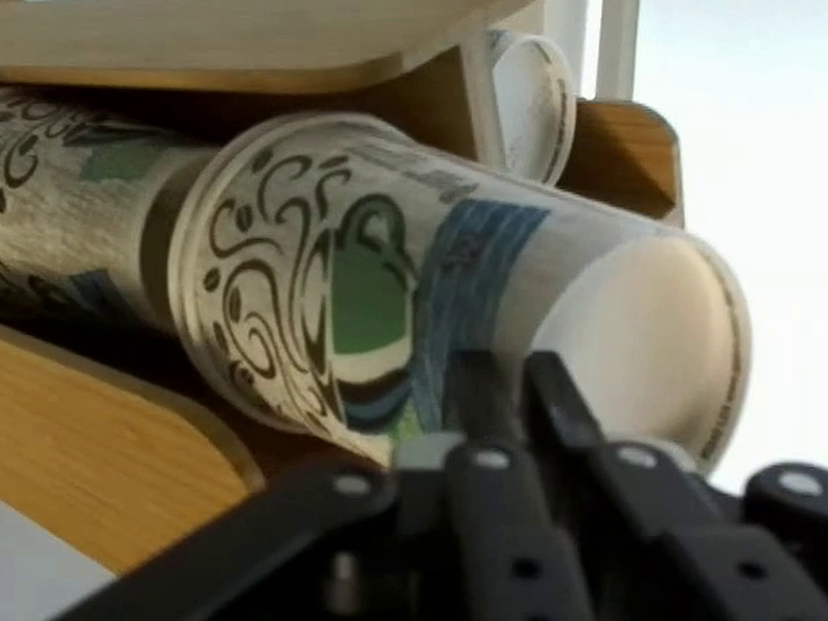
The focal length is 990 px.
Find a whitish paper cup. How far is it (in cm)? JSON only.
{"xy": [374, 257], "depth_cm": 19.4}
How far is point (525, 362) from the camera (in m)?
0.162
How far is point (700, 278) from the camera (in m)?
0.179
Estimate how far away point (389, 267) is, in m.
0.191
